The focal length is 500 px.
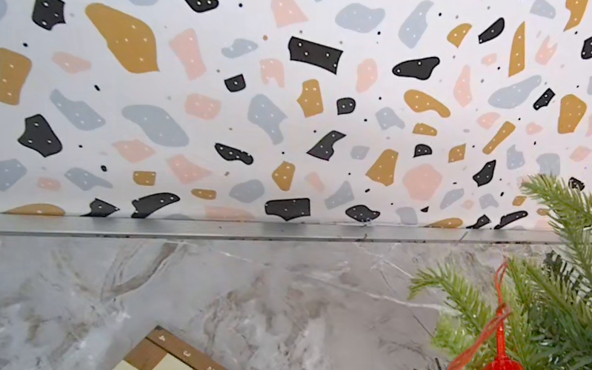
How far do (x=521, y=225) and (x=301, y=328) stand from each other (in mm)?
416

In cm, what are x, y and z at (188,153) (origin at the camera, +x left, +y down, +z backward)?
(10.6, -2.4, -58.9)

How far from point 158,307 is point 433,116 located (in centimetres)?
35.6

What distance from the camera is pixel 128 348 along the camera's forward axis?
492 mm

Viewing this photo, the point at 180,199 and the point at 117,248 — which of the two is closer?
the point at 117,248

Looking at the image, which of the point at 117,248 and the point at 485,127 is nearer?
the point at 117,248

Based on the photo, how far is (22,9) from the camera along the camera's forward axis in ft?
1.576

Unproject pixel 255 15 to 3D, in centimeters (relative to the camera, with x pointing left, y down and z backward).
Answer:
(2.8, -13.2, -50.0)

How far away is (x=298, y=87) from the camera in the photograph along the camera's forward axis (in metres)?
0.550

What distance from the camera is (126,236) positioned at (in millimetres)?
583

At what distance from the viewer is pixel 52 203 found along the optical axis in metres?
0.606

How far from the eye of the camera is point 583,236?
0.816 feet

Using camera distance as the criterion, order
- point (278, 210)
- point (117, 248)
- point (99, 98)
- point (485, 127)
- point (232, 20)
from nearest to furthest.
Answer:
point (232, 20), point (99, 98), point (117, 248), point (485, 127), point (278, 210)

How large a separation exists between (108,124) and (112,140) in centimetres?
1.9

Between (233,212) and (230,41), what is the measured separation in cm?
20.5

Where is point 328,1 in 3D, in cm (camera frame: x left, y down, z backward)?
(-3.5, -14.9, -49.6)

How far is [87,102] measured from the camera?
53.7 centimetres

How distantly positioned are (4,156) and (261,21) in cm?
27.3

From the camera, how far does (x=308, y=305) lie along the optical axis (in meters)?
0.558

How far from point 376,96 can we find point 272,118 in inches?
4.45

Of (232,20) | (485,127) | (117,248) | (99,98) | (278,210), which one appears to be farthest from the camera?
(278,210)

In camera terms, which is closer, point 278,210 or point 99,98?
point 99,98

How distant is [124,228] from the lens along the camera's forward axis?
0.602 metres
